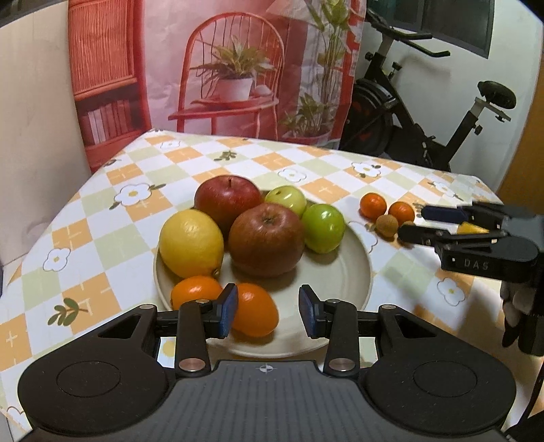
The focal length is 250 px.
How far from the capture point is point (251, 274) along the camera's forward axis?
0.212 meters

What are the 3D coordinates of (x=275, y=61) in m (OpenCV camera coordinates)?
(0.034, -0.632, 0.807)

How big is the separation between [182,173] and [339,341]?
351mm

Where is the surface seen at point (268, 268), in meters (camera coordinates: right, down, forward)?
(0.002, 0.031, 0.202)

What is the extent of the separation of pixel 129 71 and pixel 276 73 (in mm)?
549

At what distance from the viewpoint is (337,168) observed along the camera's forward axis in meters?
0.425

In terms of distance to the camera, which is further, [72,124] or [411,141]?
[411,141]

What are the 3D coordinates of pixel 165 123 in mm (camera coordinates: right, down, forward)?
(-317, -333, 706)

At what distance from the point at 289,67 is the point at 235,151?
2.212ft

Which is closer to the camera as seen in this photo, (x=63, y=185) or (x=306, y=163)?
(x=306, y=163)

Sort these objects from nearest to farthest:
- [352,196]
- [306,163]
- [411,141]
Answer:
[352,196]
[306,163]
[411,141]

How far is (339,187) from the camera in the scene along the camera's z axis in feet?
1.226

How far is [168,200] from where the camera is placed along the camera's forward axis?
312mm

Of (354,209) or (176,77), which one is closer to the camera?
(354,209)

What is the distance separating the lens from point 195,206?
239 mm

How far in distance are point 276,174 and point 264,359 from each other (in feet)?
0.929

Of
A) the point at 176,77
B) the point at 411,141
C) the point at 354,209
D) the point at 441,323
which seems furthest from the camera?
the point at 411,141

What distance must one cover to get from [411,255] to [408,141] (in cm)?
115.0

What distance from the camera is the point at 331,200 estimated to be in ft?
1.133

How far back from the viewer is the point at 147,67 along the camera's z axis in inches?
21.69

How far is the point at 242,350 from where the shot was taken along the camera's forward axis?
0.515ft

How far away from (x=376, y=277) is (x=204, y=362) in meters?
0.225

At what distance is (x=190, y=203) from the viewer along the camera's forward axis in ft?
1.024
